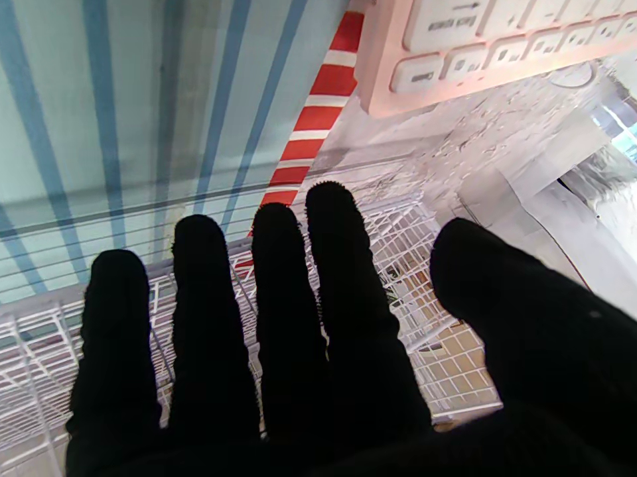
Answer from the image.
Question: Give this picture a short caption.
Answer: Black-fingered hand over white wire racks

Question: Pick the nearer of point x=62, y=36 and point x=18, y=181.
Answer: Going with point x=62, y=36.

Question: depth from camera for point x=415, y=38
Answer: It's about 9.8 cm away.

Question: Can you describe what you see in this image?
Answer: A black hand with spread fingers reaches over white wire racks, with a blue-striped surface edged in red and white on the left and part of a pink keyboard with white keys at the top right.

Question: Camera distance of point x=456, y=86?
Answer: Roughly 12.6 cm.

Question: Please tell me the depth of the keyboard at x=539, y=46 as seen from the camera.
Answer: Its depth is about 13.3 cm.

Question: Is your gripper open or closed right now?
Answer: Open, with nothing held

